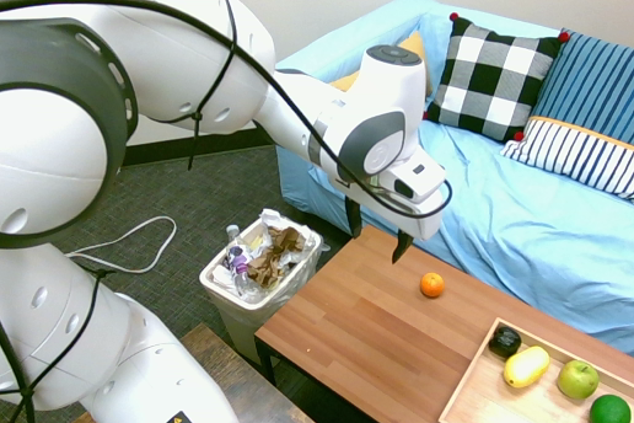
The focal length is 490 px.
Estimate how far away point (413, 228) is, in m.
0.732
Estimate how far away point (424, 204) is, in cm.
68.3
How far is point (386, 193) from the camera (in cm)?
73.7
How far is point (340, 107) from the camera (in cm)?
57.3
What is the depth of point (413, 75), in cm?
58.8
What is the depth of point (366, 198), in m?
0.773
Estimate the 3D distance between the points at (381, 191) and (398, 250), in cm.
11.2
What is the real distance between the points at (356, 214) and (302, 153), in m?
0.228
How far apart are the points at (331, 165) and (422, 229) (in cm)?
19.5
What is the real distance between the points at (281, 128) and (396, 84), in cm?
15.0
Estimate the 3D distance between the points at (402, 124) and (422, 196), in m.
0.118
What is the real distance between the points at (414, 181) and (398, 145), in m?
0.076
